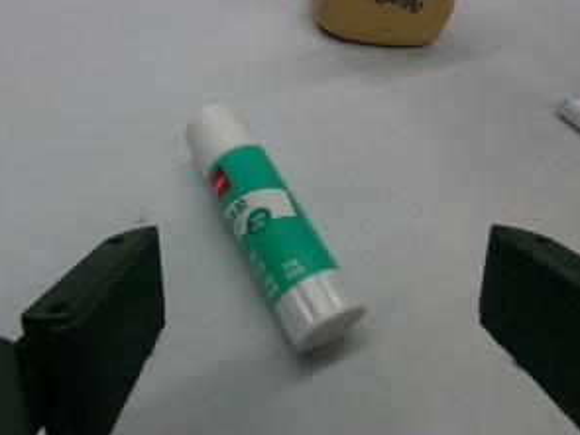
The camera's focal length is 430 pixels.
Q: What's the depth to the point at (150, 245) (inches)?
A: 4
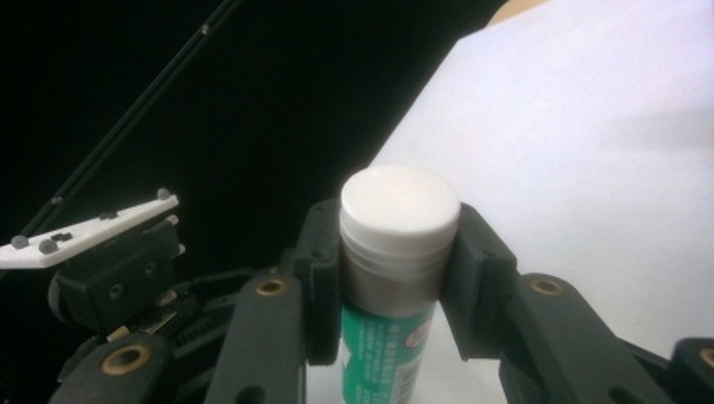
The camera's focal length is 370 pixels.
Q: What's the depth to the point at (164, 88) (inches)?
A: 41
